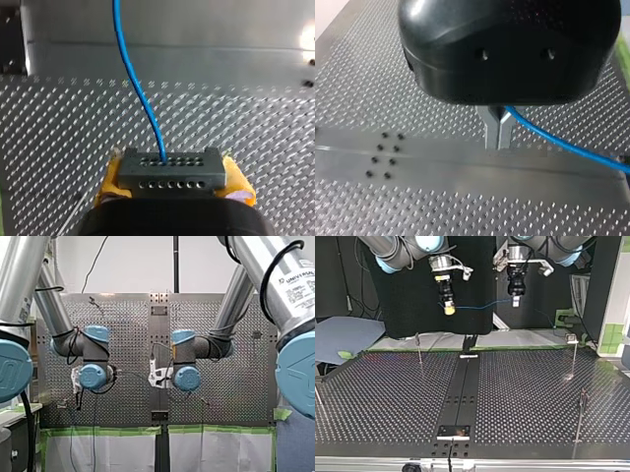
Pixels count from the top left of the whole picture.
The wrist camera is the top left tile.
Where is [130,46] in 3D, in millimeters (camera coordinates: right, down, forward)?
(-39, -103, 435)

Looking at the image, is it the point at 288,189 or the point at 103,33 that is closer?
the point at 103,33

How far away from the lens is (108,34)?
17.07 inches

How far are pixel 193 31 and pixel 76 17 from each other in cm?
16.8

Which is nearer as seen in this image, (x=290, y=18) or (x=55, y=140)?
(x=290, y=18)

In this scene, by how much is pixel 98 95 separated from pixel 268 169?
29.1 cm

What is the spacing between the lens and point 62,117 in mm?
483

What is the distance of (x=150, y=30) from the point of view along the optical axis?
1.391 ft

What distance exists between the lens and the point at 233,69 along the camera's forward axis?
425 mm

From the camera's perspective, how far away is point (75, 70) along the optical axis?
45.7 cm

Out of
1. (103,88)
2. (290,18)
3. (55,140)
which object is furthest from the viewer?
(55,140)

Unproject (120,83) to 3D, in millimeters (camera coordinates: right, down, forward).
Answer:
(-56, -52, 454)

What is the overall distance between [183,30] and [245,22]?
8.5 cm

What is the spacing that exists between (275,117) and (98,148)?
0.28 meters

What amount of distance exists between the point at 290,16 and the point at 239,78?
0.10 meters

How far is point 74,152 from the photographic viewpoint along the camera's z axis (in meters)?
0.50

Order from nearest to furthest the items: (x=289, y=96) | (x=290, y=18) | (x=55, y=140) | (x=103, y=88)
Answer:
(x=290, y=18)
(x=289, y=96)
(x=103, y=88)
(x=55, y=140)

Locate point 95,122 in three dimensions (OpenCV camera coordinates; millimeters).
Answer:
(-99, 7, 478)

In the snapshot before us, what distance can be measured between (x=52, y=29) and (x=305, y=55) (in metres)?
0.36

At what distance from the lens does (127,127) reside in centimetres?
47.4

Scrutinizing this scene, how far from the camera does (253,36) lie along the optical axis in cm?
40.8

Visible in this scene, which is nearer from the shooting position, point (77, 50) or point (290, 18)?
point (290, 18)

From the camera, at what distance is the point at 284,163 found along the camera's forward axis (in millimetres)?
459
